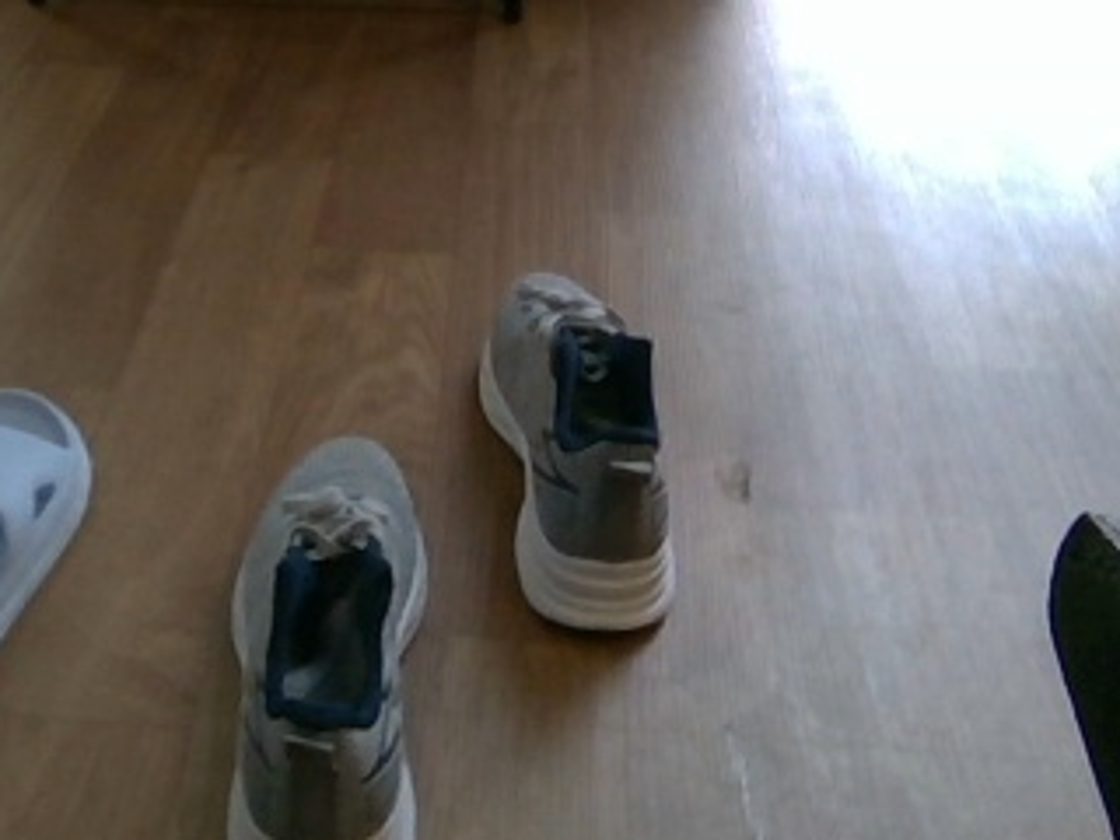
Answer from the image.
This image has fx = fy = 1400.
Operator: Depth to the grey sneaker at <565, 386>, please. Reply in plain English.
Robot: The depth is 72.5cm.
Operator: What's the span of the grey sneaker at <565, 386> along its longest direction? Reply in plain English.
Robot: About 20.7cm.
